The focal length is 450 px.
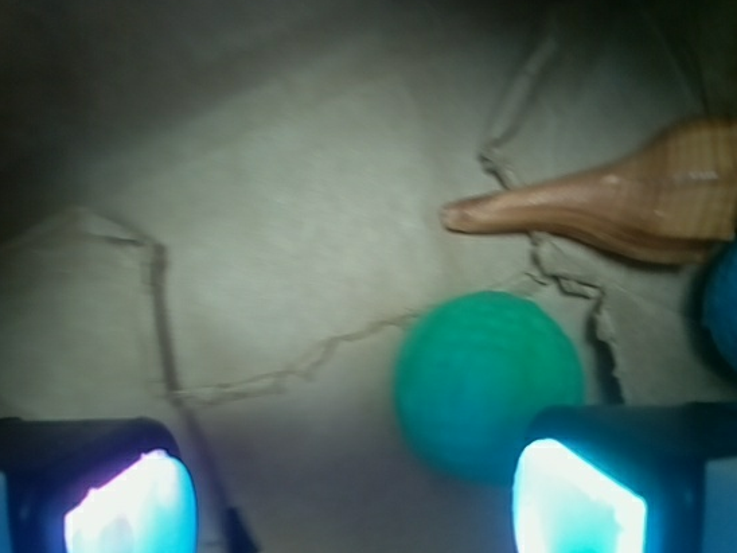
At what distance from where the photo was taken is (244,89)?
11.8 cm

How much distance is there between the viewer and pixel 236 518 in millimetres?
111

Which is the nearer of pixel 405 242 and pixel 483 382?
pixel 483 382

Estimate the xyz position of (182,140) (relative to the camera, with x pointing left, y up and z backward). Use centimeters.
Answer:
(5.0, 3.7, -11.8)

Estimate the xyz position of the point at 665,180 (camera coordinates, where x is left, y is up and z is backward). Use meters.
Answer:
(-0.066, 0.021, -0.099)

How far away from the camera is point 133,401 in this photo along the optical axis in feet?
0.374

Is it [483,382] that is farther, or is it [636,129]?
[636,129]

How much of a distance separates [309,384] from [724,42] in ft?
0.446

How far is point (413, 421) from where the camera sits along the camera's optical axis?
0.302ft

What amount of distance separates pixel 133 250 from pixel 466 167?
0.305ft

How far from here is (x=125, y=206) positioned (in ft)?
0.386

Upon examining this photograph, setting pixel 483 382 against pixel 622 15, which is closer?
pixel 483 382

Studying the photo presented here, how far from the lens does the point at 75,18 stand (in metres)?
0.093

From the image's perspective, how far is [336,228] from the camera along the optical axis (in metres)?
0.120

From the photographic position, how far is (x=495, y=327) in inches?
3.58

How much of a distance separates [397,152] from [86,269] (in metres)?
0.092

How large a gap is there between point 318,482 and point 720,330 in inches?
4.14

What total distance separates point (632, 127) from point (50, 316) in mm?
166

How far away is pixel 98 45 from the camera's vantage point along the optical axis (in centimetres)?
10.0

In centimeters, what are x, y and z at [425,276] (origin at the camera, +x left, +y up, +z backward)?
(-1.5, 0.0, -11.8)
